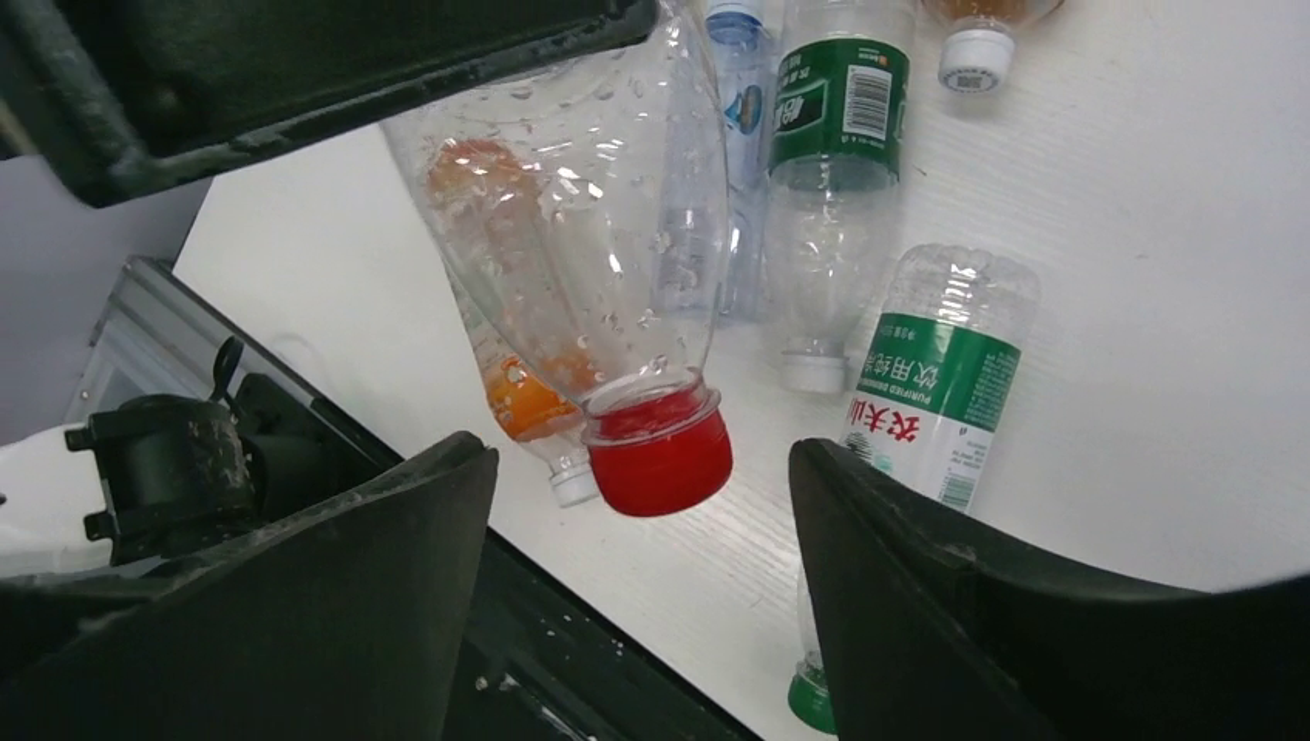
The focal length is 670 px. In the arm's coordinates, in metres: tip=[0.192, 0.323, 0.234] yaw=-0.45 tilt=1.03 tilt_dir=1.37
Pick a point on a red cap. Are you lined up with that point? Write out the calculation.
Red cap: pixel (661, 471)
Spot straight below the gripper: (803, 443)
Offset right in the image: about 0.014 m, after correcting for the viewing angle (in raw pixels, the point is left of the landing spot)
Offset up in the image: about -0.003 m
Image right, in the arm's axes = (cos(yaw), sin(yaw)) = (cos(-0.45), sin(-0.45)) = (0.900, -0.435)
Image up, in the arm's axes = (-sin(yaw), cos(yaw)) = (0.435, 0.900)
Move = offset right * image right + offset up * image up = 0.014 * (0.900, -0.435) + (-0.003) * (0.435, 0.900) = (0.011, -0.009) m
Target = tip + move = (0.192, 0.323) + (0.011, -0.009) = (0.203, 0.314) m
Length of the move = sqrt(0.011^2 + (-0.009)^2) = 0.014 m
Lined up (within 0.02 m)? 0.014 < 0.02, so yes
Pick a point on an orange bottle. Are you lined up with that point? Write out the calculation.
Orange bottle: pixel (980, 57)
Spot straight below the gripper: (803, 443)
Offset right in the image: about 0.090 m
Offset up in the image: about 0.174 m
Image right, in the arm's axes = (cos(yaw), sin(yaw)) = (cos(-0.45), sin(-0.45)) = (0.900, -0.435)
Image up, in the arm's axes = (-sin(yaw), cos(yaw)) = (0.435, 0.900)
Move = offset right * image right + offset up * image up = 0.090 * (0.900, -0.435) + 0.174 * (0.435, 0.900) = (0.157, 0.117) m
Target = tip + move = (0.192, 0.323) + (0.157, 0.117) = (0.349, 0.440) m
Length of the move = sqrt(0.157^2 + 0.117^2) = 0.196 m
Lined up (within 0.02 m)? 0.196 >= 0.02, so no
